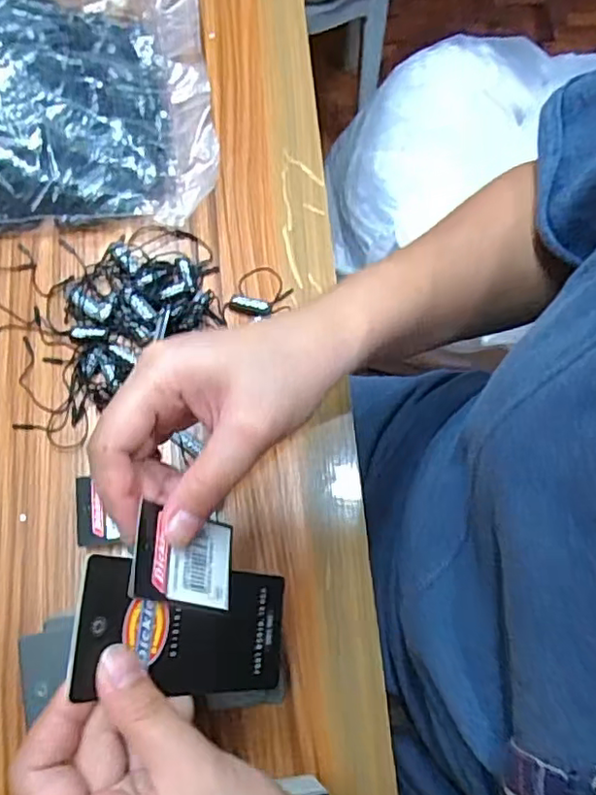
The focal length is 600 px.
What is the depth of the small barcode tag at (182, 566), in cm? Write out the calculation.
Opposite edges: (134, 551), (231, 565)
Physical size ≈ 3.9 cm
Apparent size = √((231 - 134)² + (565 - 551)²) = 98 px
Depth = focal length × physical size / apparent size = 600 × 3.9 / 98 = 23.9 cm
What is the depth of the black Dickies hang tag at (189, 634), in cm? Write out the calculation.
Opposite edges: (74, 632), (281, 631)
Physical size ≈ 8.3 cm
Apparent size = √((281 - 74)² + (632 - 631)²) = 207 px
Depth = focal length × physical size / apparent size = 600 × 8.3 / 207 = 24.1 cm
